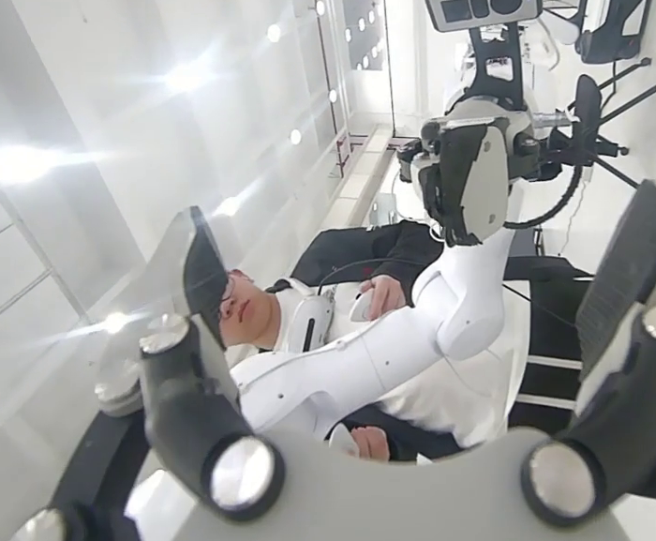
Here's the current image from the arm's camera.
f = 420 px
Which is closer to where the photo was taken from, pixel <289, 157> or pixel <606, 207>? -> Pixel <606, 207>.
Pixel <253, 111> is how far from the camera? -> 17.8 ft.
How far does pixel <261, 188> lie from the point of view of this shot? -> 19.3 ft.
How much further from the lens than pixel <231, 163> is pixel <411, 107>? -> 4.7 ft.
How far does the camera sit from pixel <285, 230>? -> 20.9 ft.
